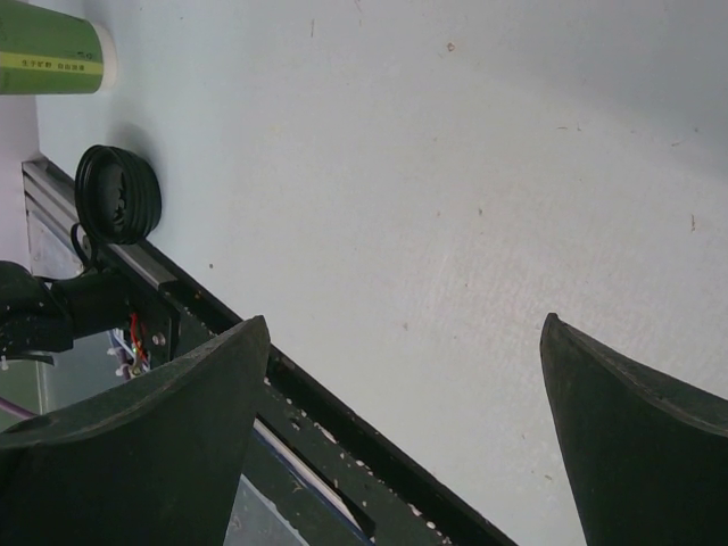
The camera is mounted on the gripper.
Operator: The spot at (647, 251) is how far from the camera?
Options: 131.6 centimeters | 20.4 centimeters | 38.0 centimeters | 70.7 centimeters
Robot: 20.4 centimeters
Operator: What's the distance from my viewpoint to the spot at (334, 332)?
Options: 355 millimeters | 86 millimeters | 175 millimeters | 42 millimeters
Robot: 355 millimeters
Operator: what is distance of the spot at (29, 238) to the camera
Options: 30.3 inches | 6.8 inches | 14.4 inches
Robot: 30.3 inches
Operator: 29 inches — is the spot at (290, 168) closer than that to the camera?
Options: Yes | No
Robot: Yes
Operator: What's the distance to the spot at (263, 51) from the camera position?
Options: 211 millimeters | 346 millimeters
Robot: 346 millimeters
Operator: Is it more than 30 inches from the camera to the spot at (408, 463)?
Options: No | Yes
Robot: No
